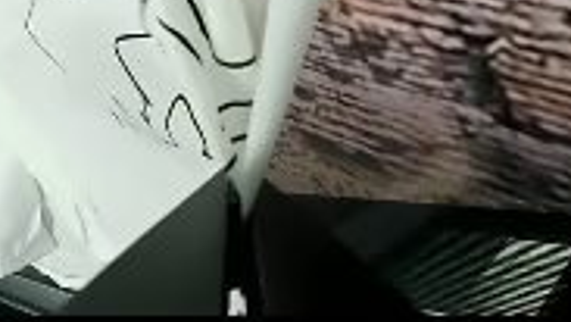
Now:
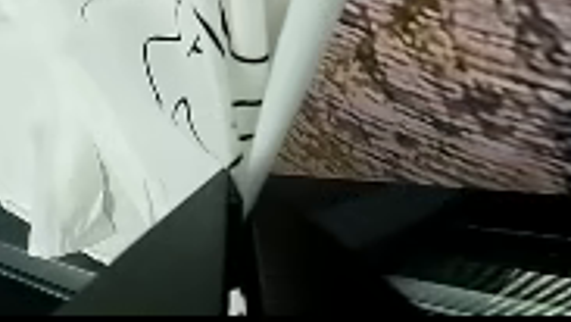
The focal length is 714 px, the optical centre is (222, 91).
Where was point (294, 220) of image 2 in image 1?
on the gripper
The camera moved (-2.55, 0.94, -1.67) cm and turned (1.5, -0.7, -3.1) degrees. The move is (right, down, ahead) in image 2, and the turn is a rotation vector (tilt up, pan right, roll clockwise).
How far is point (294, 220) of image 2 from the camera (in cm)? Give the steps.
Same point in image 1: it moves with the camera, so can't triangulate
Depth ≈ 16.2 cm
